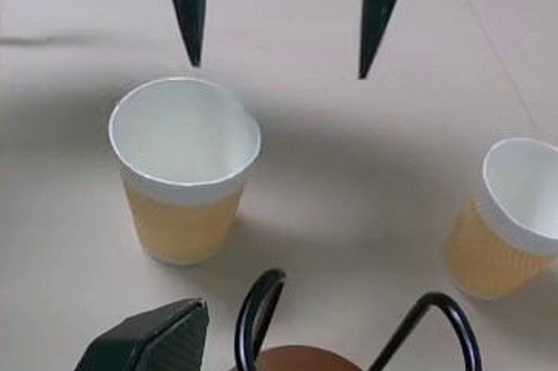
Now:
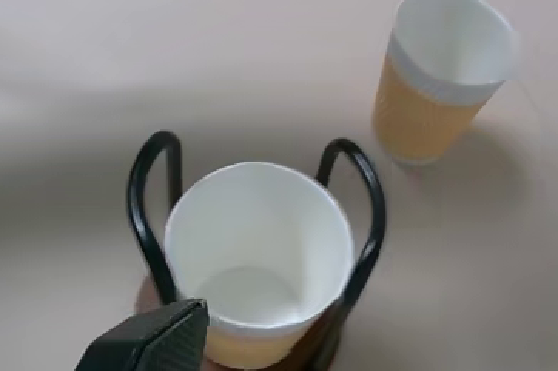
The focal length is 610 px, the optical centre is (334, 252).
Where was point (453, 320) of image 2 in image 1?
out of view
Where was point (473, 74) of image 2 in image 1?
[553, 227]
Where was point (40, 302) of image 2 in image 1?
out of view
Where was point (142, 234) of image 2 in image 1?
[242, 368]
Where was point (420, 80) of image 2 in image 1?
[502, 227]
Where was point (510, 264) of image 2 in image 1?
out of view
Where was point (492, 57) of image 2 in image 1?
out of view
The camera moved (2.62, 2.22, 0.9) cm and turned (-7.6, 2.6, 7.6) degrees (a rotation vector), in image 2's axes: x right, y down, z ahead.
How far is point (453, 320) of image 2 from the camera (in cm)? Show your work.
In image 1: out of view, so can't triangulate
Estimated depth: about 34.1 cm
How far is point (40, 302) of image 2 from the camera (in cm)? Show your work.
In image 1: out of view, so can't triangulate
Estimated depth: about 30.2 cm
